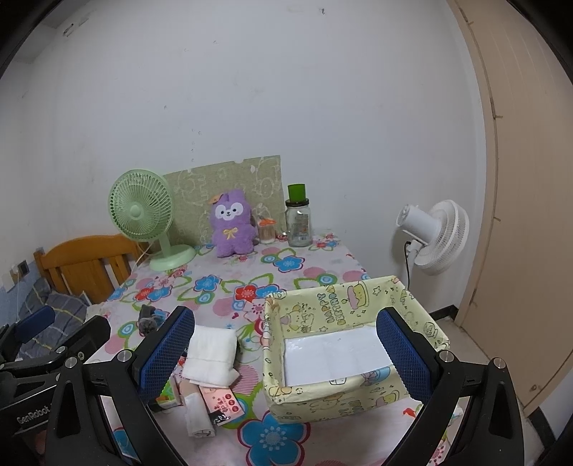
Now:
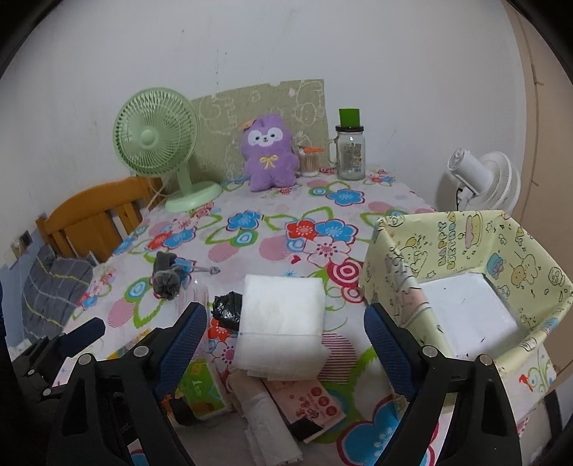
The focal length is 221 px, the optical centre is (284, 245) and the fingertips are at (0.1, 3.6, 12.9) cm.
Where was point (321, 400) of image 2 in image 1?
[230, 401]
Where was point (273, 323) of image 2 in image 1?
[203, 353]
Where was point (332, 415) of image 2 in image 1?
[235, 411]
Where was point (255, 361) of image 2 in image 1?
[193, 374]
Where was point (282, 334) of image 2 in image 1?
[207, 360]
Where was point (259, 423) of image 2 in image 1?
[191, 409]
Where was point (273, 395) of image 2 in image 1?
[203, 396]
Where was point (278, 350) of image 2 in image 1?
[205, 368]
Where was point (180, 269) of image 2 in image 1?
[158, 318]
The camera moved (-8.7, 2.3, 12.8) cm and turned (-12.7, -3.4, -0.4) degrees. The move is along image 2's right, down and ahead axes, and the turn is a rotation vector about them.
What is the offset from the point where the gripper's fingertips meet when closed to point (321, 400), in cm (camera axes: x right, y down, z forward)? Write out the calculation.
Same point in image 1: (230, 401)
Lens distortion: too large to triangulate
Depth ≈ 14.4 cm
Right of the camera ≈ 3.0 cm
Down from the camera ≈ 12.4 cm
Offset = (right, down, depth) − fingertips = (3.0, 12.4, 14.4) − (0.1, 3.6, 12.9) = (2.9, 8.8, 1.5) cm
Is that point where the fingertips would close? no
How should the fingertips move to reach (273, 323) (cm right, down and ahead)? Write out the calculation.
Same point in image 1: (203, 353)
Lens distortion: too large to triangulate
Depth ≈ 17.0 cm
Right of the camera ≈ -0.9 cm
Down from the camera ≈ 6.2 cm
Offset = (right, down, depth) − fingertips = (-0.9, 6.2, 17.0) − (0.1, 3.6, 12.9) = (-1.0, 2.6, 4.1) cm
Is that point where the fingertips would close? no
